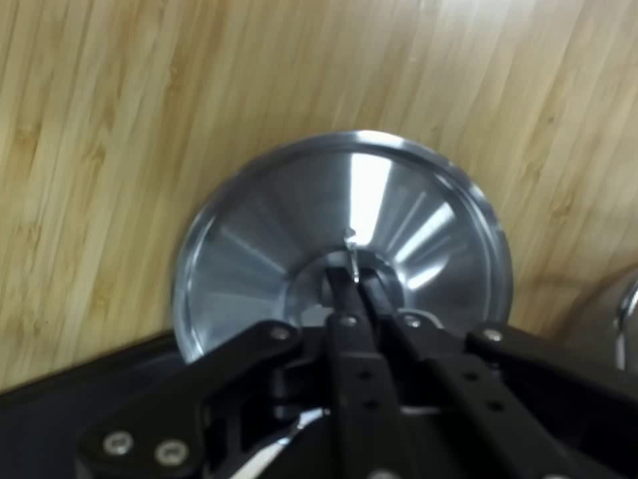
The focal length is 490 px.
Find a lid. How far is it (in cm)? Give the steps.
Pixel: (354, 190)
Edge pixels: (179, 254), (498, 225)
Size in pixels = √((498 - 179)² + (254 - 225)²) = 320 px
Actual size ≈ 11.0 cm
Depth = focal length × actual size / size in pixels = 490 × 11.0 / 320 = 16.8 cm
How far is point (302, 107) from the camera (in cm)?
17.1
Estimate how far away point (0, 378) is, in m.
0.190
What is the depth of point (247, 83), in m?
0.169
